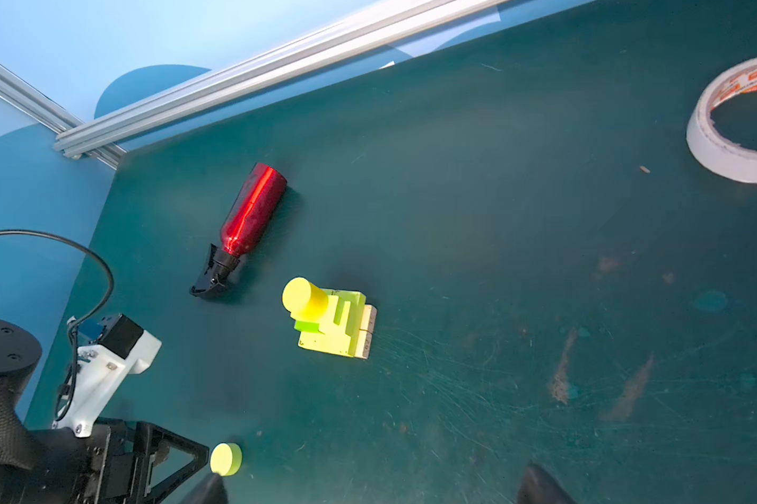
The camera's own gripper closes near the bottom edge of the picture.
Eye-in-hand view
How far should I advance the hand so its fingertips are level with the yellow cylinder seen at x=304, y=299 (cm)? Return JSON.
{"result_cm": 21.7}

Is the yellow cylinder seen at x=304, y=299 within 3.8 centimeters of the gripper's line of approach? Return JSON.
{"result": false}

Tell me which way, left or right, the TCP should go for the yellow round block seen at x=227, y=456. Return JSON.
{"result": "left"}

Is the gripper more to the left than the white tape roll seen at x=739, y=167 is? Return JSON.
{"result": true}

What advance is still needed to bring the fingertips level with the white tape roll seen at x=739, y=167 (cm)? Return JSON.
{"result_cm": 21.4}

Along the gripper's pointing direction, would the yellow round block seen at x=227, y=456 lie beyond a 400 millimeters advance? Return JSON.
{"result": false}

